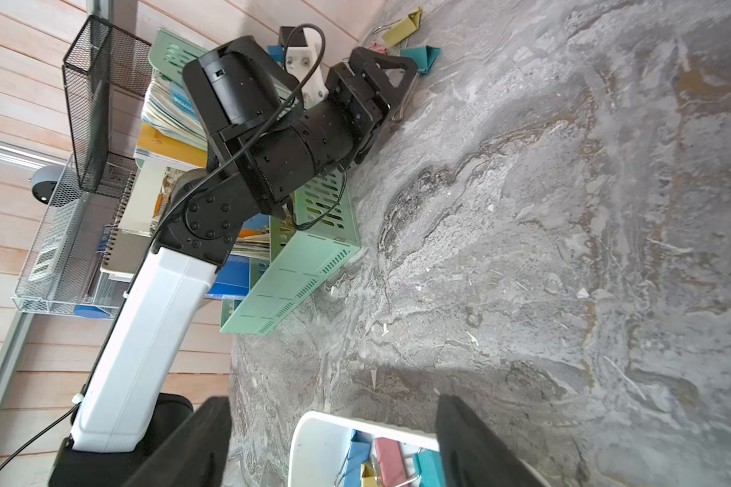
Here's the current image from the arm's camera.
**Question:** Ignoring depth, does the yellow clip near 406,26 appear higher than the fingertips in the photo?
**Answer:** yes

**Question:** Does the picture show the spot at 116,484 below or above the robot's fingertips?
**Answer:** below

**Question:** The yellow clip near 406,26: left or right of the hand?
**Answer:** right

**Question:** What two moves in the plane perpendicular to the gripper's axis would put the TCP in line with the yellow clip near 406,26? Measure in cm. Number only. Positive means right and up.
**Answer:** 8.4, 13.6

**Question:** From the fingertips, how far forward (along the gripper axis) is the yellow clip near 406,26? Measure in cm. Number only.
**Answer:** 38.8

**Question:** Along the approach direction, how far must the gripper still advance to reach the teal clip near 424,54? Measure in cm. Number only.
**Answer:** 32.7

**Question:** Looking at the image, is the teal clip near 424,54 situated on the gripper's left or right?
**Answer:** right

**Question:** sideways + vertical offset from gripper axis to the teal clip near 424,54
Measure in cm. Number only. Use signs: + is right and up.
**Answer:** 9.5, 10.4

